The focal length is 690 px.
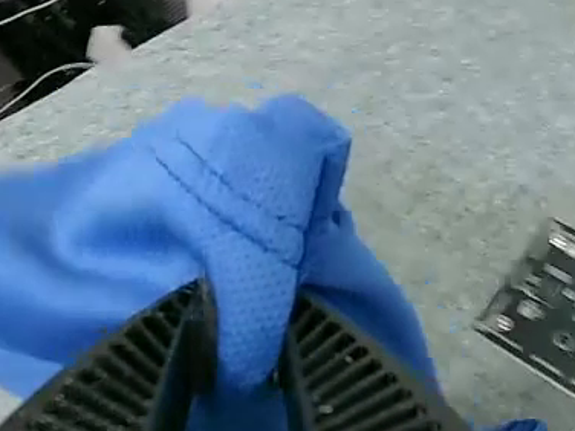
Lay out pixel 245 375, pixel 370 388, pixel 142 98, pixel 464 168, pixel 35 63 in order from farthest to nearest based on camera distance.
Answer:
pixel 35 63 → pixel 142 98 → pixel 464 168 → pixel 245 375 → pixel 370 388

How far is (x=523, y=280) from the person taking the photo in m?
0.444

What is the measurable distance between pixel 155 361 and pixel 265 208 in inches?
1.34

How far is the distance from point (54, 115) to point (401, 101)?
0.288 metres

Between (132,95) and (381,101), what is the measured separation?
21.0 cm

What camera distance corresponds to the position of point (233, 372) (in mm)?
125

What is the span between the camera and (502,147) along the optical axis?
0.510m

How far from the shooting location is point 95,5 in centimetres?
151.1

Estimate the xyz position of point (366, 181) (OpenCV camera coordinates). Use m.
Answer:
(0.057, -0.025, 0.504)

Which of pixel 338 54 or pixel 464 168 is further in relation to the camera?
pixel 338 54

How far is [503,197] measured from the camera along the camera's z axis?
48.4cm

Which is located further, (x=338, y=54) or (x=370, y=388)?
(x=338, y=54)

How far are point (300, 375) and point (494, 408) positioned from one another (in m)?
0.320

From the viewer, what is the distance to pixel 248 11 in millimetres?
637

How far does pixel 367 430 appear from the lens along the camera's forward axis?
0.309 ft

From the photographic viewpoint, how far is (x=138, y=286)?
14.2 cm

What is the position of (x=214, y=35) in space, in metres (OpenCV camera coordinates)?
(-0.066, -0.163, 0.620)

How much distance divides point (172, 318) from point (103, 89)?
19.89 inches

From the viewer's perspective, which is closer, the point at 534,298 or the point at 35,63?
the point at 534,298

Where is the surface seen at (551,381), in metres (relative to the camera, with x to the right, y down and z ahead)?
(0.148, 0.093, 0.404)

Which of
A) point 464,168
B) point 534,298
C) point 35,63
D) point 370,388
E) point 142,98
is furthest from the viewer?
point 35,63

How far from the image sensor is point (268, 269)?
0.412 ft
